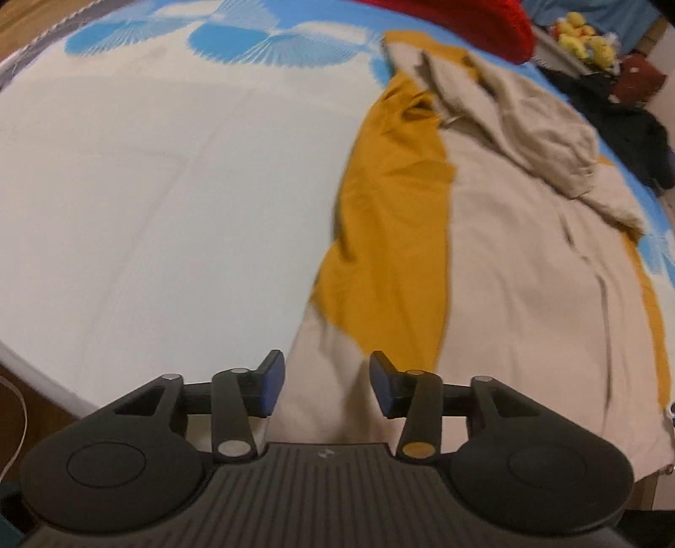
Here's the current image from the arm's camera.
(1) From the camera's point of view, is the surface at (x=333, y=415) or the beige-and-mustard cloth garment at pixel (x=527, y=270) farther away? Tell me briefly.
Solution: Probably the beige-and-mustard cloth garment at pixel (x=527, y=270).
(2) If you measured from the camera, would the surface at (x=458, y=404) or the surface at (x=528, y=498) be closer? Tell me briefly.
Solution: The closer one is the surface at (x=528, y=498).
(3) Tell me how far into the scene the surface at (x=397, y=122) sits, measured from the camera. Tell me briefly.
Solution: 306 mm or so.
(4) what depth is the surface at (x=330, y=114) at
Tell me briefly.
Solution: I'd estimate 314 mm.
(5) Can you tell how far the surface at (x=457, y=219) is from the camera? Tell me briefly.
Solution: 272 mm from the camera.
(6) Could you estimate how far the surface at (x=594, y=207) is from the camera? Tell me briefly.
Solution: Estimated at 384 mm.
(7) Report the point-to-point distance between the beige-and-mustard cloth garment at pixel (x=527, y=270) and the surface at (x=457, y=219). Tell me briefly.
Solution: Somewhere around 88 mm.
